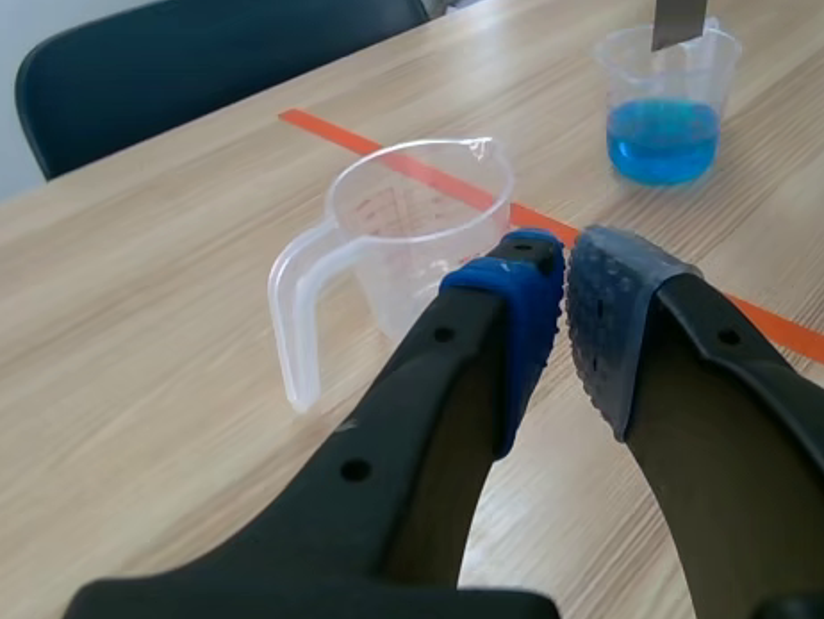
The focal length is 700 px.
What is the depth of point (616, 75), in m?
0.445
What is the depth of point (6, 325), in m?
0.423
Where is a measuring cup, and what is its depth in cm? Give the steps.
Pixel: (667, 95)
Opposite edges: (609, 109), (726, 97)
Apparent size = √((726 − 609)² + (109 − 97)²) = 118 px
Physical size ≈ 7.5 cm
Distance = focal length × physical size ÷ apparent size = 700 × 7.5 ÷ 118 = 44.5 cm
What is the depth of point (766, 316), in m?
0.372
